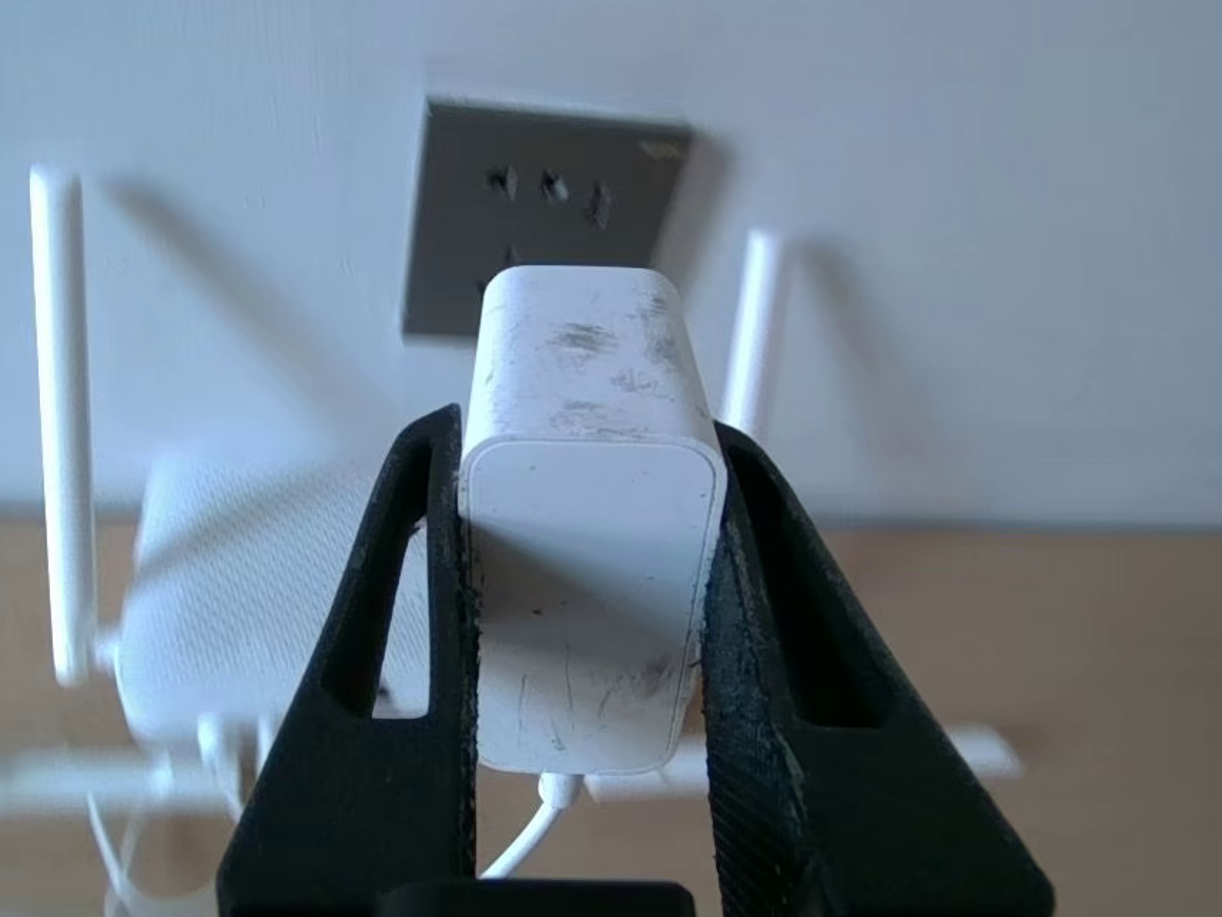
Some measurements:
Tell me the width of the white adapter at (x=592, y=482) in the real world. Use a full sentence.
The white adapter at (x=592, y=482) is roughly 29 mm across.
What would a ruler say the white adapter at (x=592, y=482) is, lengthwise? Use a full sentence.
The estimate for the length of the white adapter at (x=592, y=482) is 70 mm.
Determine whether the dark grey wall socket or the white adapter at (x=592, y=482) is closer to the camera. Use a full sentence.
From the camera's viewpoint, the closer of the dark grey wall socket and the white adapter at (x=592, y=482) is the white adapter.
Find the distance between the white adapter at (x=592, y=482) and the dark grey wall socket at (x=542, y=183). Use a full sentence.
distance from the white adapter at (x=592, y=482) to the dark grey wall socket at (x=542, y=183) is roughly 234 mm
